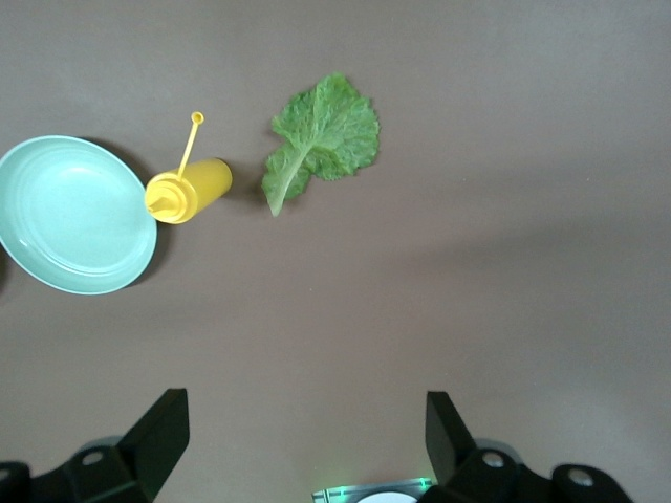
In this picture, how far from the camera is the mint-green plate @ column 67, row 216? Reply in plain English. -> Roughly 0.507 metres from the viewpoint.
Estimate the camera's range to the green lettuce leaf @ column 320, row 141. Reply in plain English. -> It's about 0.466 metres away.
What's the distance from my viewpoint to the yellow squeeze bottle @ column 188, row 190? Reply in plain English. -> It's about 0.365 metres away.
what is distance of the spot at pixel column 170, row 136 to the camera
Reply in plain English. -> Depth: 0.483 metres.
